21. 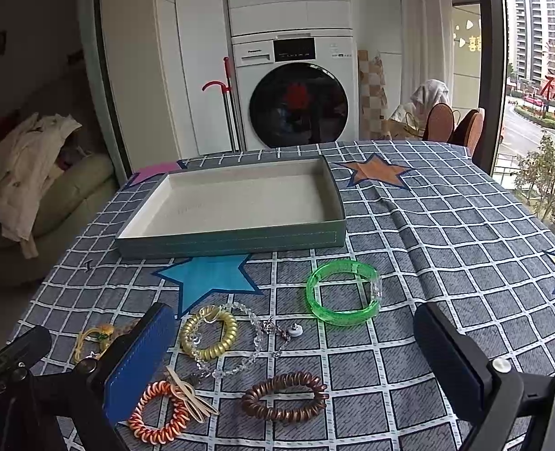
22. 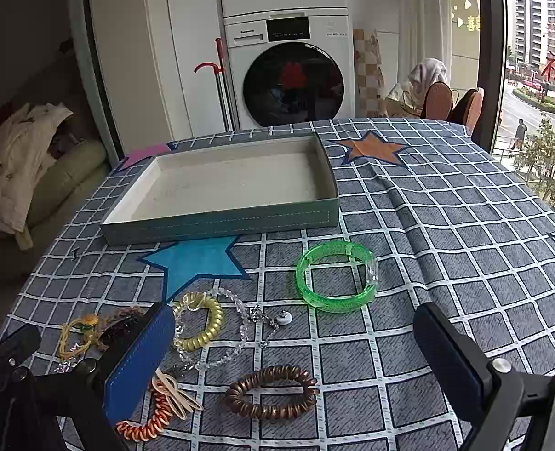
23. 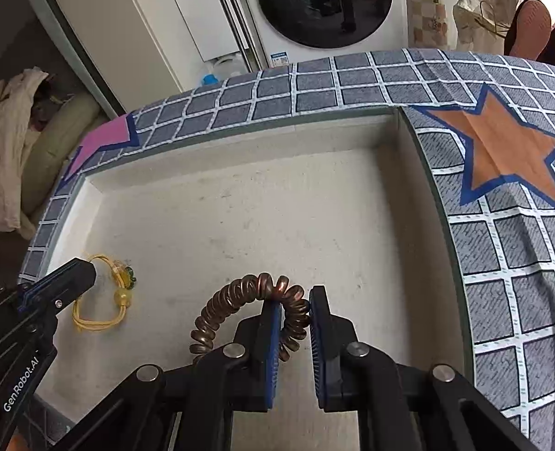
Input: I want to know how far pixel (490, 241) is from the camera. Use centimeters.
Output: 13.2 cm
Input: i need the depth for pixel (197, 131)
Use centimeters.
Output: 26.5 cm
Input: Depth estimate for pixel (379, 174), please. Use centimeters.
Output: 17.5 cm
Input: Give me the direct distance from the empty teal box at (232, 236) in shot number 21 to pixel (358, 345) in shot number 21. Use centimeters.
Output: 17.6 cm
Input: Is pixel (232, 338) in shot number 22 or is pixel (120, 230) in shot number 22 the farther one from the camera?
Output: Pixel (120, 230) in shot number 22
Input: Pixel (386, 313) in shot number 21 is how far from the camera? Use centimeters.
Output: 23.4 cm
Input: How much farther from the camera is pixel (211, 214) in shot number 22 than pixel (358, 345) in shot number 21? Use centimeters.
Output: 7.7 cm
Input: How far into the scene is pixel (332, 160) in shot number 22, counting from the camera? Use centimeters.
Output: 43.2 cm
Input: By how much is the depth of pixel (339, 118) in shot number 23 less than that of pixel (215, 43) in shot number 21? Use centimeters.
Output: 97.5 cm
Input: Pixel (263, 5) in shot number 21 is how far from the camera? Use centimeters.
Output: 102.5 cm
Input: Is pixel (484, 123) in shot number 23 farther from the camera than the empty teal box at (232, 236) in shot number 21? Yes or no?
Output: No
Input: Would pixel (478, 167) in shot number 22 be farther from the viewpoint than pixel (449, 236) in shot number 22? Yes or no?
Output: Yes
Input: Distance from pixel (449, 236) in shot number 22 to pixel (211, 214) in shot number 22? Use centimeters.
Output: 25.6 cm
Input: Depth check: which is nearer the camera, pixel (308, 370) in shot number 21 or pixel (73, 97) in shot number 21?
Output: Pixel (308, 370) in shot number 21
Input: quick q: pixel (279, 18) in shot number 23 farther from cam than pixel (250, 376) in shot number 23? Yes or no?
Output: Yes
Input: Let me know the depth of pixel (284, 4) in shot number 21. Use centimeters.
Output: 102.0 cm
